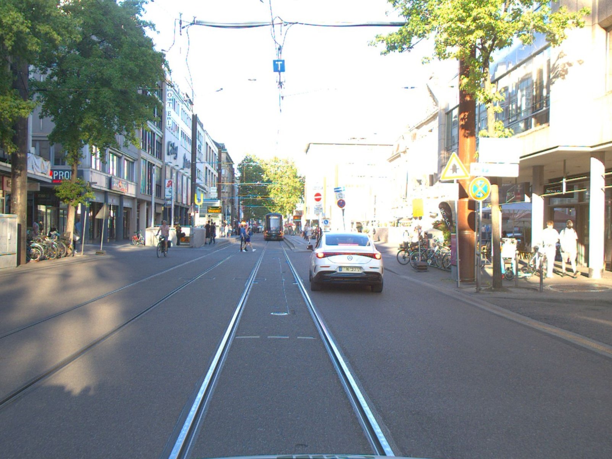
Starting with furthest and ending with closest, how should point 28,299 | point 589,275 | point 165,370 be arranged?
point 589,275
point 28,299
point 165,370

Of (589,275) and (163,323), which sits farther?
(589,275)

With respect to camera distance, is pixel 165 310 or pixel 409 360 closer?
pixel 409 360

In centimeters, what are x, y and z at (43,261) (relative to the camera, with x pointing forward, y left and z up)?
(2353, 1007, -116)

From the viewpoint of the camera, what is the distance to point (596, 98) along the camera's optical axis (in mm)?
18962

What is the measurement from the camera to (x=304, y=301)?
13.3 meters

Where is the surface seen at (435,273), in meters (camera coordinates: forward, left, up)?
(22.39, -4.66, -1.52)

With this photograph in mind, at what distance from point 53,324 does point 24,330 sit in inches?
27.9

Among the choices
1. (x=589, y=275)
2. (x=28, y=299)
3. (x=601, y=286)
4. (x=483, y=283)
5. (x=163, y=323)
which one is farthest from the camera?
(x=589, y=275)

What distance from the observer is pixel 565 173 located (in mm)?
27075

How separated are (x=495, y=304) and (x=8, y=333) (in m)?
9.80

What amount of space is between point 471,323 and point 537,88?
51.6 feet

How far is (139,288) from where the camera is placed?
15446mm

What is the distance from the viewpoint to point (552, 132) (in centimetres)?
1959

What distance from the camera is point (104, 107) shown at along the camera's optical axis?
80.5 feet

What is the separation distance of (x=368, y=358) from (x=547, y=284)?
11687 mm

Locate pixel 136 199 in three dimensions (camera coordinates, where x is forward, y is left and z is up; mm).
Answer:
(58927, 16249, 2797)

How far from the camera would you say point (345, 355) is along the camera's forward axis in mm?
7657

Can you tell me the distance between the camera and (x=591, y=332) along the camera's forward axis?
10016 millimetres

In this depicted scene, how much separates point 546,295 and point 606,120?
6673 mm

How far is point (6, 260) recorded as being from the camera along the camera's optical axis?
18902 millimetres

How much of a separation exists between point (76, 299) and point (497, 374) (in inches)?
367

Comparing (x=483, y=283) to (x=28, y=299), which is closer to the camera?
(x=28, y=299)
